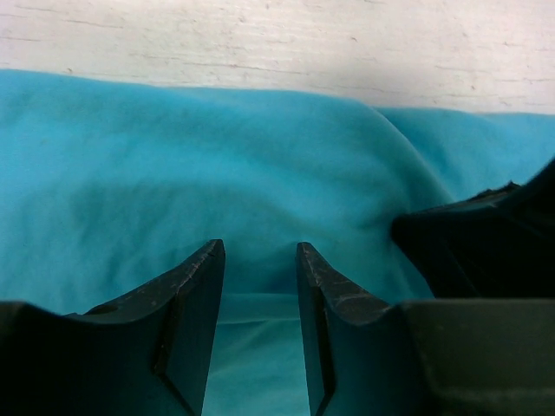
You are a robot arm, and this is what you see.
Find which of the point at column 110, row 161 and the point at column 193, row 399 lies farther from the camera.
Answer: point at column 110, row 161
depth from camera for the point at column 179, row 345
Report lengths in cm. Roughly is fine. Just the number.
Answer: 8
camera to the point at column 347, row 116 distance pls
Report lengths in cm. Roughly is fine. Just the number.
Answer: 16
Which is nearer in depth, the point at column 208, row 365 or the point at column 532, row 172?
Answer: point at column 208, row 365
